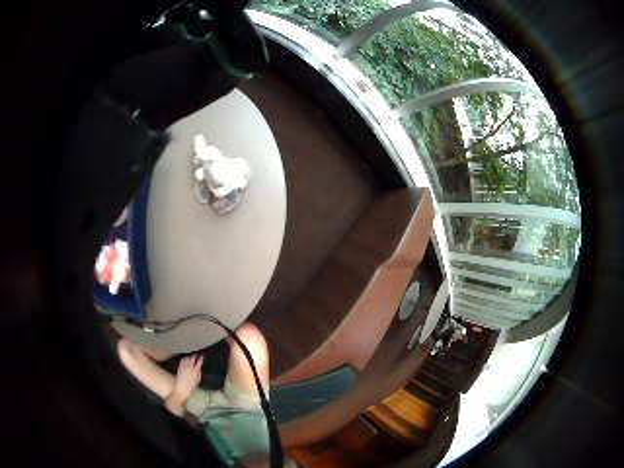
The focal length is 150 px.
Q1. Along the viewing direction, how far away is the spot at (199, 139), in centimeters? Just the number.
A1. 27.4

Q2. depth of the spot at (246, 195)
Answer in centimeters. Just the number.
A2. 36.3

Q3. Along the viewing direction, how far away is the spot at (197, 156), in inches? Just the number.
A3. 10.0

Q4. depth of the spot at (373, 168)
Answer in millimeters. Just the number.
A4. 1178

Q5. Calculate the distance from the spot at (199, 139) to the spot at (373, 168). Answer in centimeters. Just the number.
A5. 123.1

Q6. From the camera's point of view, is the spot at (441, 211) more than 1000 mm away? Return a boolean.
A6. True

